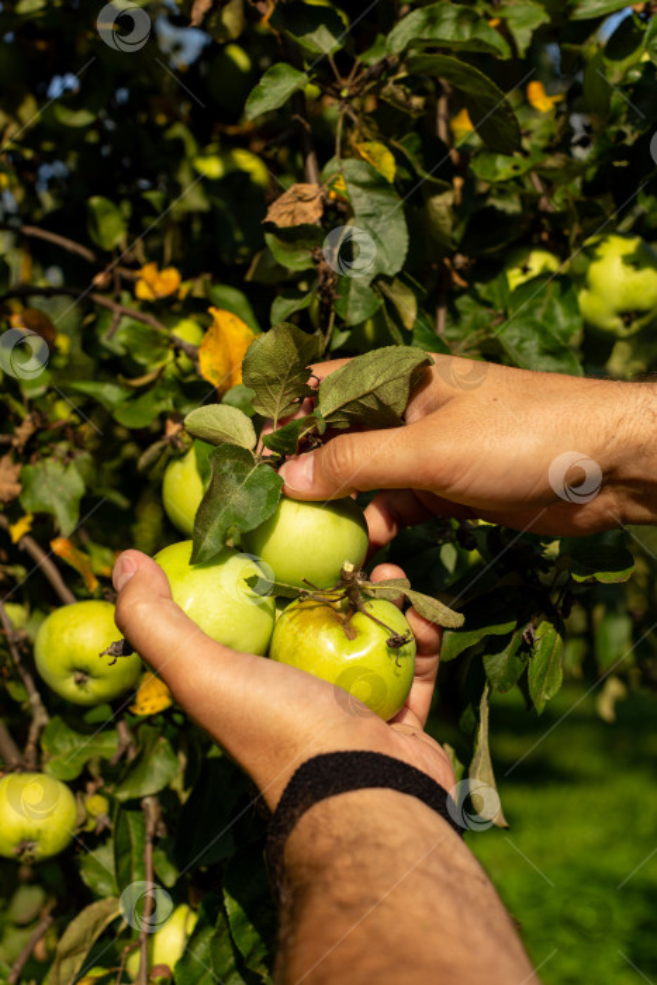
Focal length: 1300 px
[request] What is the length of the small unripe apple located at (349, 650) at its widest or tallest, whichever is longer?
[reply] 65mm
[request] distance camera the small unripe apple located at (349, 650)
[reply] 569mm
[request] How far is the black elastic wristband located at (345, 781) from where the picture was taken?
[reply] 528mm
